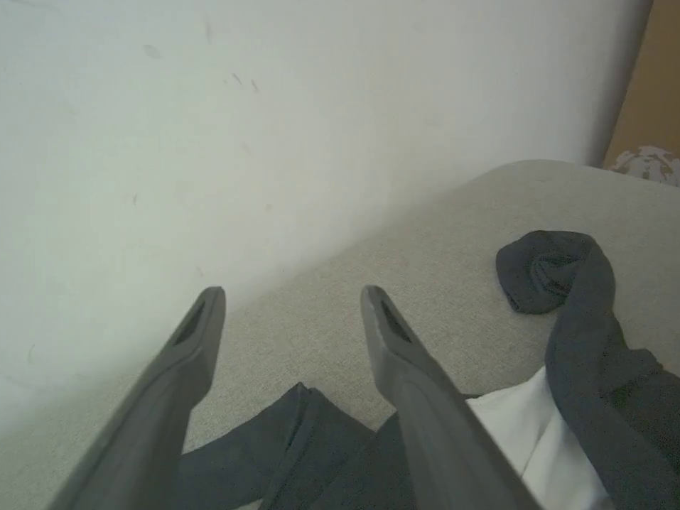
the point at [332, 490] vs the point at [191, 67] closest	The point at [332, 490].
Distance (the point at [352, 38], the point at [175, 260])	0.364 m.
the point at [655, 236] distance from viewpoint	0.387 m.
